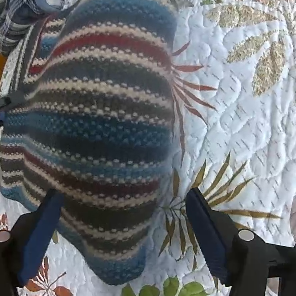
Which one is more in the foreground, the blue-and-white checked garment at column 17, row 2 or the white quilted bedspread at column 286, row 111? -> white quilted bedspread
I need the depth offset of pixel column 295, row 158 relative to pixel column 241, row 255, please. In millimetres, please. -> 51
From this vantage point, how far off is pixel column 155, row 13, in millimetres? -> 139
What's the depth to pixel column 232, row 203, in millimetres? -> 149
At what distance from the camera does pixel column 264, row 50 appear, in millimetres? -> 143
How far away from the viewer does pixel column 59, row 279 sit, in millimetres? -> 255
So how far is the white quilted bedspread at column 286, row 111 from pixel column 241, row 255, in millimetres? -> 105
